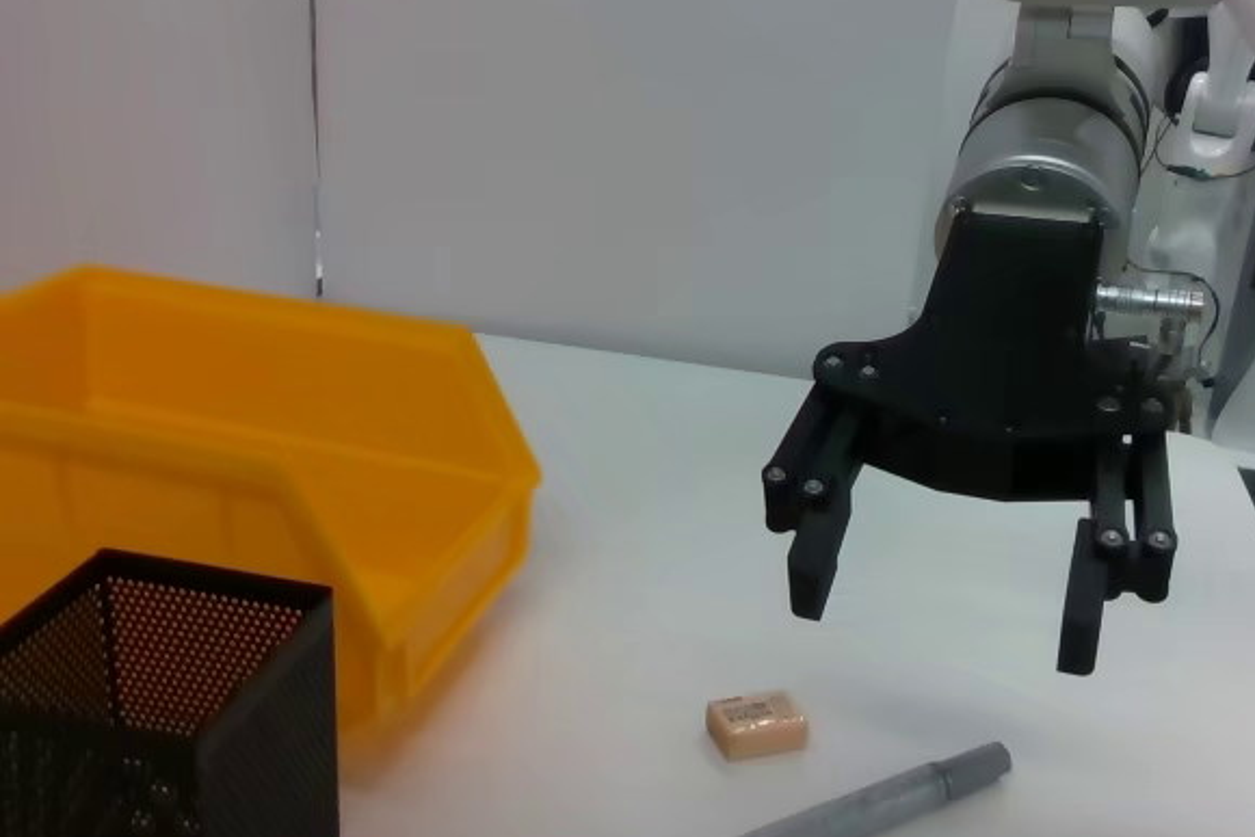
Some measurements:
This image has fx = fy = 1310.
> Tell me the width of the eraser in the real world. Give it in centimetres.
2.3 cm.
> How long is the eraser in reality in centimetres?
3.6 cm.
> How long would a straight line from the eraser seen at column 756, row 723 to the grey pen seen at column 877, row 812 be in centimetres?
5.6 cm.
